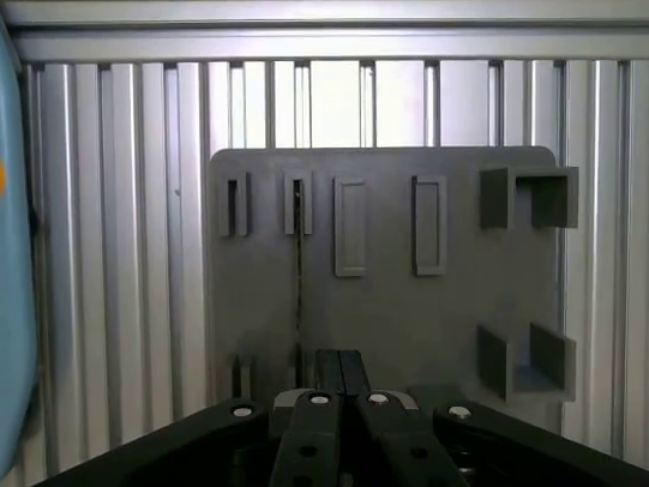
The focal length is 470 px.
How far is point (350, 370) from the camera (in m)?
0.133
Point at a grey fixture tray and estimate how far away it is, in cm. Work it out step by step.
Location: (430, 244)
Opposite edges: (209, 277), (556, 277)
Span in the image = 556 - 209 = 347 px
True span ≈ 21.1 cm
Depth = focal length × true span / span in the image = 470 × 21.1 / 347 = 28.6 cm
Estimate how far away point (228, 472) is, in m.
0.097
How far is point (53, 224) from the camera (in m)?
0.288
